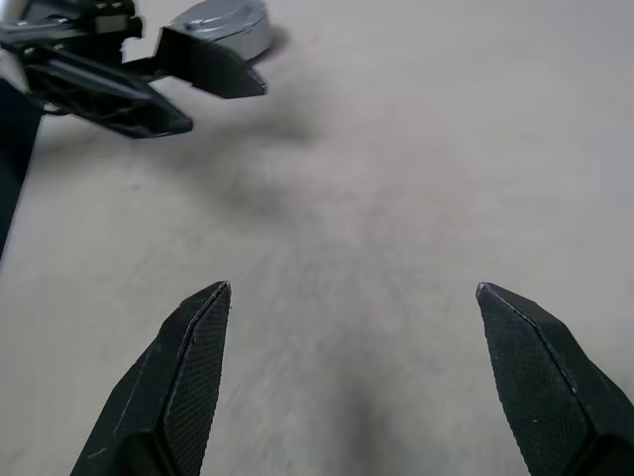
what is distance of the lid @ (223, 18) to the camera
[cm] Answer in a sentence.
The lid @ (223, 18) lies at roughly 29.5 cm from the camera.
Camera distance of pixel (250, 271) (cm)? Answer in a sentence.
The range from the camera to pixel (250, 271) is 19.7 cm.
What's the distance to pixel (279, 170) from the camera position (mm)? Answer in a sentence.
From where the picture was taken, pixel (279, 170) is about 241 mm away.
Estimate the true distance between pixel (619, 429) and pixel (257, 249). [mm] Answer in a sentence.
Measured in 3D, the distance from pixel (619, 429) to pixel (257, 249) is 166 mm.
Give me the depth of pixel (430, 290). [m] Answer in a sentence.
The camera is separated from pixel (430, 290) by 0.174 m.
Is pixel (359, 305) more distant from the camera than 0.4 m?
No.
